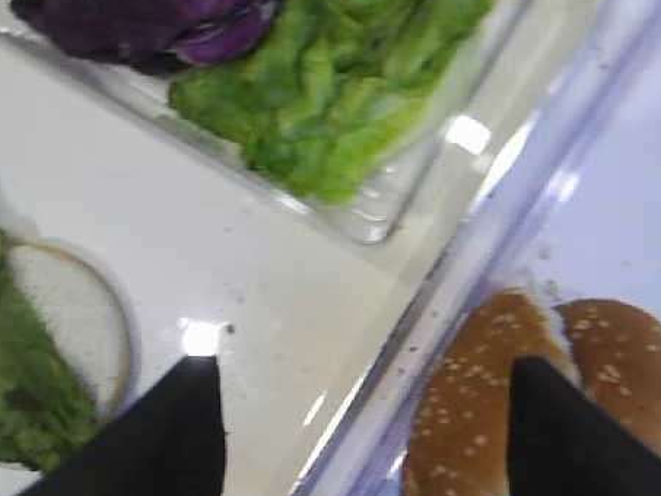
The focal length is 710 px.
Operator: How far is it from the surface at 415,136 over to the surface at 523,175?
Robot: Around 4.7cm, point to point.
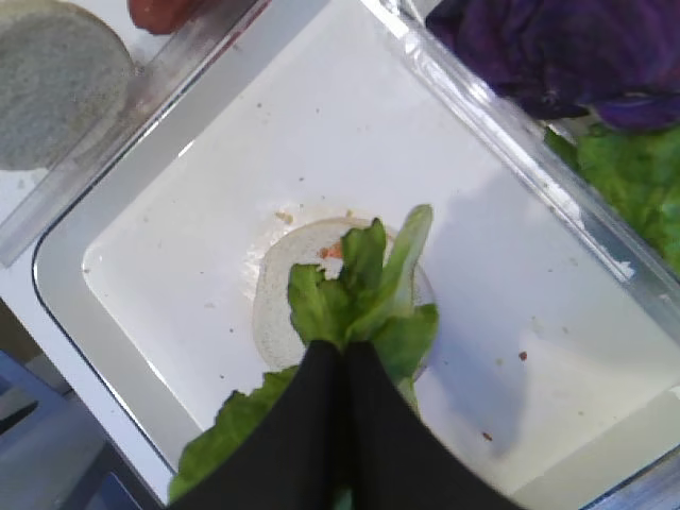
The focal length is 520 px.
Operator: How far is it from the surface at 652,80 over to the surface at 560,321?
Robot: Around 10.8cm, point to point.
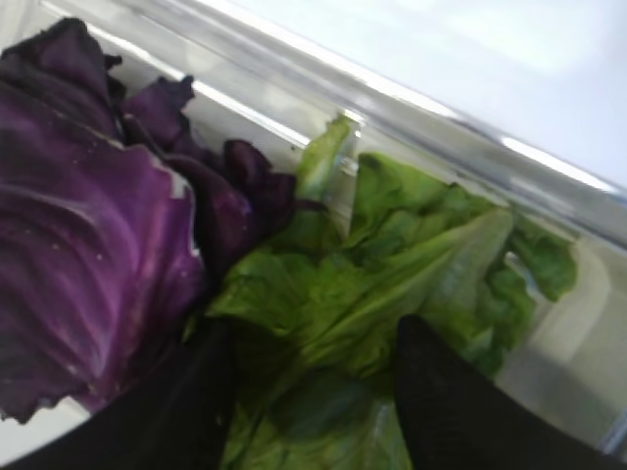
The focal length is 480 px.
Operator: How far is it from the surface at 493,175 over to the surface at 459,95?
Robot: Around 2.3cm, point to point.
